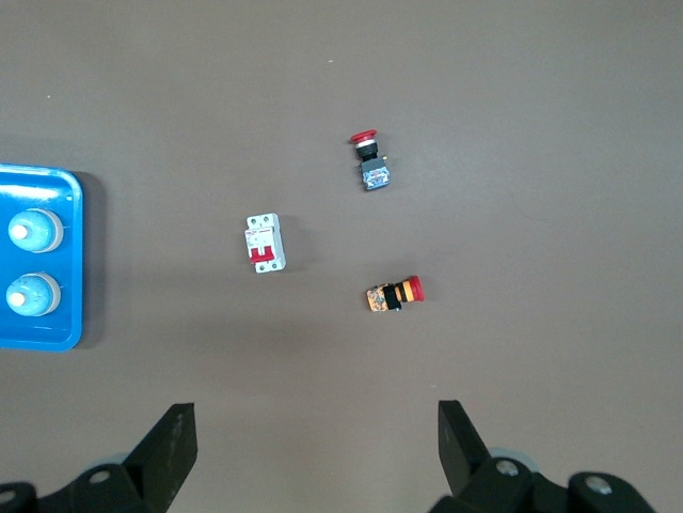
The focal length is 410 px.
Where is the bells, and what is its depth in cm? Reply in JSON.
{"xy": [29, 294], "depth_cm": 57.7}
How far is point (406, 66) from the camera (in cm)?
57.3
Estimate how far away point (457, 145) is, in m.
0.58
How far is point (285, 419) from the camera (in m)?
0.63
